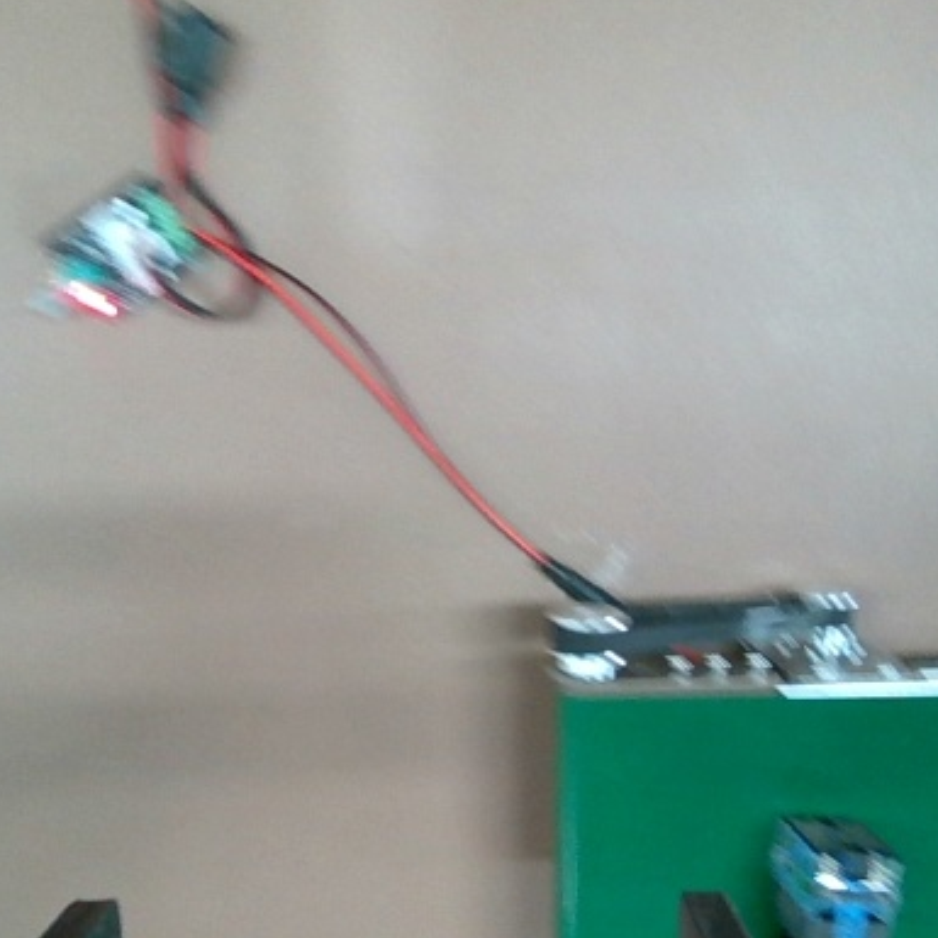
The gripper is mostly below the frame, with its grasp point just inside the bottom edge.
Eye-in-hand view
How far must you still advance to be level with the green-capped button located at (832, 892) (mm)? I'd say 162 millimetres.
Which way to the green-capped button located at (832, 892) from the tool tip, left or right? Pretty sure it's right.
